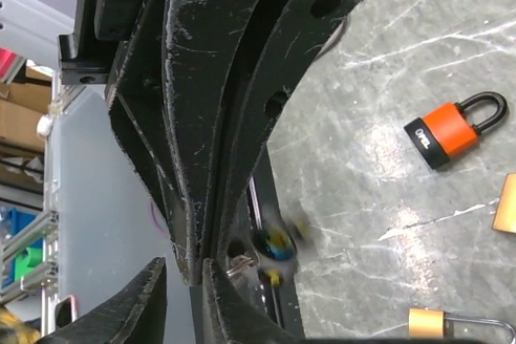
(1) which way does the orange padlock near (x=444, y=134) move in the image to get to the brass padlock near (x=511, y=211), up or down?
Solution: down
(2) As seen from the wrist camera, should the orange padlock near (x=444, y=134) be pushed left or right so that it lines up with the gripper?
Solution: left
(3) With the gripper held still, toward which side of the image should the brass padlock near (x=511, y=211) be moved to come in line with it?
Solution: left
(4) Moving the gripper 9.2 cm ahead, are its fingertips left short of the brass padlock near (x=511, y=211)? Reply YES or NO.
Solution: YES
